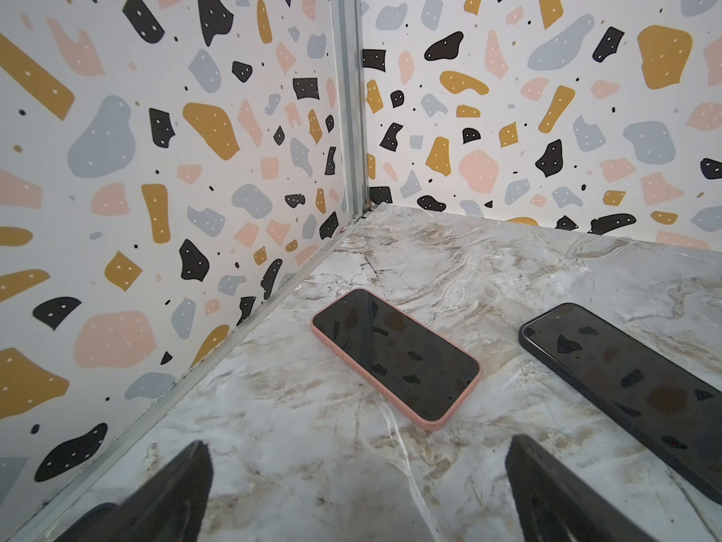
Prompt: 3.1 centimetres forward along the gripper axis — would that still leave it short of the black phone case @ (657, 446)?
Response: Yes

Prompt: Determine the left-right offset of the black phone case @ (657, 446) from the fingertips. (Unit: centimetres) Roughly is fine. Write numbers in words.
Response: Nineteen centimetres to the right

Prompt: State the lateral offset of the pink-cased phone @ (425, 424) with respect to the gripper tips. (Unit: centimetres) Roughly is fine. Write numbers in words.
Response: Five centimetres to the right

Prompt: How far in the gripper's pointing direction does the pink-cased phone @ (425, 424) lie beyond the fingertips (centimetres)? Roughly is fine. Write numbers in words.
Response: Nine centimetres

